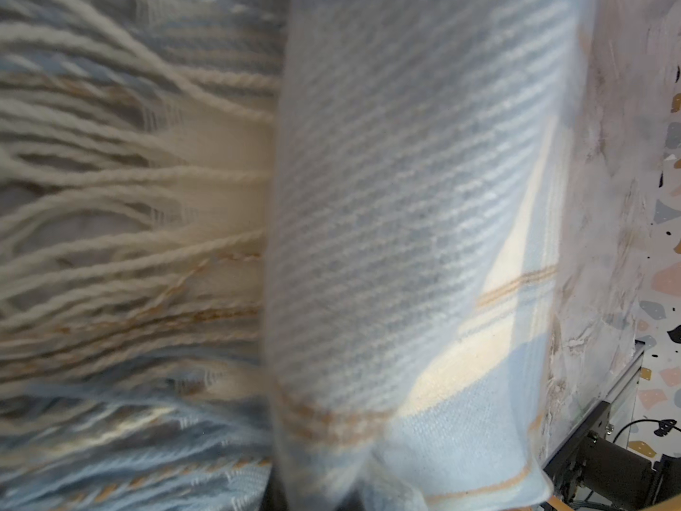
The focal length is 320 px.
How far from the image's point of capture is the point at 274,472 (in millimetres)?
72

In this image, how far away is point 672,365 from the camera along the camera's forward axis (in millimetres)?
615

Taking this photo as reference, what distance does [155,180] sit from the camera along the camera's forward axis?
0.271 ft

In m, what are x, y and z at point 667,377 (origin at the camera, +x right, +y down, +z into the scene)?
(0.579, 0.204, 0.623)

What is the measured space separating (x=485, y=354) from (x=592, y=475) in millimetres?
473

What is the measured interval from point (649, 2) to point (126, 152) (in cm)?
55.0

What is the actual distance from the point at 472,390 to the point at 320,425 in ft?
0.21

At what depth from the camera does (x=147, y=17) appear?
7.6 centimetres

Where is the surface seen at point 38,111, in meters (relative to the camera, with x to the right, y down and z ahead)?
(-0.068, -0.030, 0.067)

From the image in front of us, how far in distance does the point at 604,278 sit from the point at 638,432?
0.44 metres

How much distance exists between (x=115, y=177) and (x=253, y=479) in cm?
11.9

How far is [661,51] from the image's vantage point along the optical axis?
0.45 metres

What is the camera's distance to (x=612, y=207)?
40.9 cm

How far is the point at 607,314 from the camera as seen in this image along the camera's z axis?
463mm

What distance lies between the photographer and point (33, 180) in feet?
0.22

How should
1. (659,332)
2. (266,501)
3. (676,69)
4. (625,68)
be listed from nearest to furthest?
(266,501), (625,68), (676,69), (659,332)

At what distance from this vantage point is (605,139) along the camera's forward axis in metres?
0.36

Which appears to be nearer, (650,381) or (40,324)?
(40,324)

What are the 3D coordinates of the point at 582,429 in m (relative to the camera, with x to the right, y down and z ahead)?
(0.316, 0.215, 0.448)

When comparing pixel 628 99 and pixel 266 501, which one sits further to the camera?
pixel 628 99

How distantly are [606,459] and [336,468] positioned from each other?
0.53 meters

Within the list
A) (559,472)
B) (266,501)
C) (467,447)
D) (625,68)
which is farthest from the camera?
(559,472)

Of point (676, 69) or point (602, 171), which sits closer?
point (602, 171)
